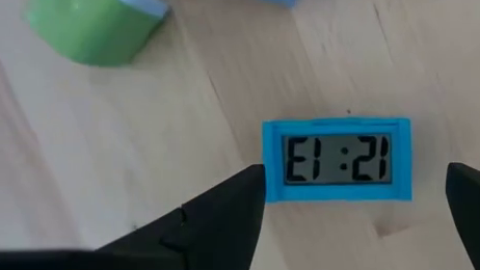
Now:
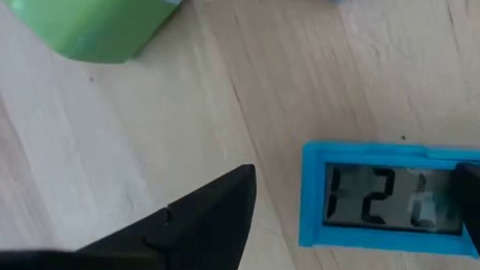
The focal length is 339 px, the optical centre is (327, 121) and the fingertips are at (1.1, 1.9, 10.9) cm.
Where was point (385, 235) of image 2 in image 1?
[333, 189]
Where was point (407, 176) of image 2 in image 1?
[349, 139]
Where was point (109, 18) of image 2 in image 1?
[109, 30]
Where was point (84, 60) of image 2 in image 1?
[91, 64]
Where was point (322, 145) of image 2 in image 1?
[279, 122]
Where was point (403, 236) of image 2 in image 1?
[347, 188]
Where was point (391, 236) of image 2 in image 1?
[338, 189]
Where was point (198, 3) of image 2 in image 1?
[179, 16]
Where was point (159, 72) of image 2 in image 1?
[149, 74]
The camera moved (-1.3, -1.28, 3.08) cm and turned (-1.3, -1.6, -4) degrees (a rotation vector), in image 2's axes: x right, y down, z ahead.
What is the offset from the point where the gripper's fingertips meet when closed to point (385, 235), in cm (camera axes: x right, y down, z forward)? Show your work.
In image 1: (333, 189)
Lens distortion: small
With the camera's turn undone = (333, 189) rotated by (1.3, 1.6, 4) degrees = (338, 182)
Parallax in y = 182 - 235 = -53 px
Pixels from centre = 182 - 121 = 61 px
Depth = (focal length * move down - pixels from centre * move ahead) / parallax = (339 * (-1.28) - 61 * 3.08) / (-53) = (-433.92 - 187.88) / (-53) = -621.8 / (-53) = 11.7 cm
Right of the camera = (x - centre x) * depth / focal length = (385 - 327) * 11.7 / 339 = 2.0 cm
Down from the camera = (y - centre y) * depth / focal length = (235 - 121) * 11.7 / 339 = 3.9 cm
From the fingertips = (right, down, depth) - fingertips = (2.0, 3.9, 11.7) - (1.1, 1.9, 10.9) = (0.9, 2.0, 0.8) cm
Between the fingers? no
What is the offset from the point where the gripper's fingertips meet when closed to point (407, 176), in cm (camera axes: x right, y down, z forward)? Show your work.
In image 1: (349, 139)
Lens distortion: small
With the camera's turn undone = (349, 139) rotated by (1.3, 1.6, 4) degrees = (357, 133)
Parallax in x = 357 - 407 = -50 px
Pixels from centre = 357 - 327 = 30 px
Depth = (focal length * move right - pixels from centre * move ahead) / parallax = (339 * (-1.3) - 30 * 3.08) / (-50) = (-440.7 - 92.4) / (-50) = -533.1 / (-50) = 10.7 cm
Right of the camera = (x - centre x) * depth / focal length = (407 - 327) * 10.7 / 339 = 2.5 cm
Down from the camera = (y - centre y) * depth / focal length = (176 - 121) * 10.7 / 339 = 1.7 cm
From the fingertips = (right, down, depth) - fingertips = (2.5, 1.7, 10.7) - (1.1, 1.9, 10.9) = (1.4, -0.2, -0.2) cm
Between the fingers? yes
